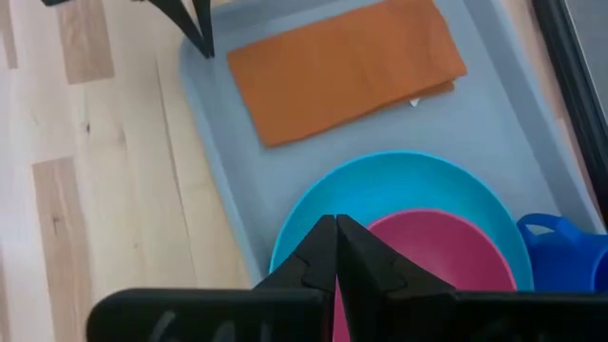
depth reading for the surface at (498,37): 345 millimetres
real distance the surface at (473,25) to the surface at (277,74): 239 millimetres
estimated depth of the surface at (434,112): 340 millimetres
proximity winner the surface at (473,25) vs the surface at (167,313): the surface at (167,313)
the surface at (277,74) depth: 325 millimetres
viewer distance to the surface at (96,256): 292 millimetres
